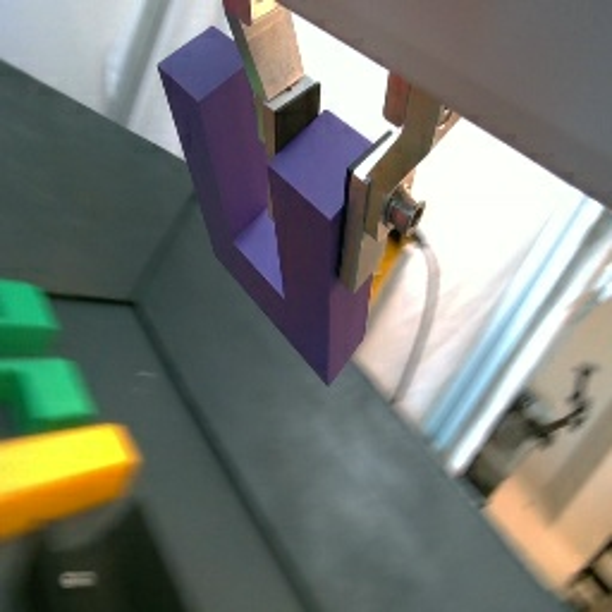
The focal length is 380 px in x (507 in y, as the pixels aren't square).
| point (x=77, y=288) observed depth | 506 mm |
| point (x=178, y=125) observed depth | 175 mm |
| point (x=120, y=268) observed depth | 562 mm |
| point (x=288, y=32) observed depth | 123 mm |
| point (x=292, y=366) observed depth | 524 mm |
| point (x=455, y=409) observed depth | 506 mm |
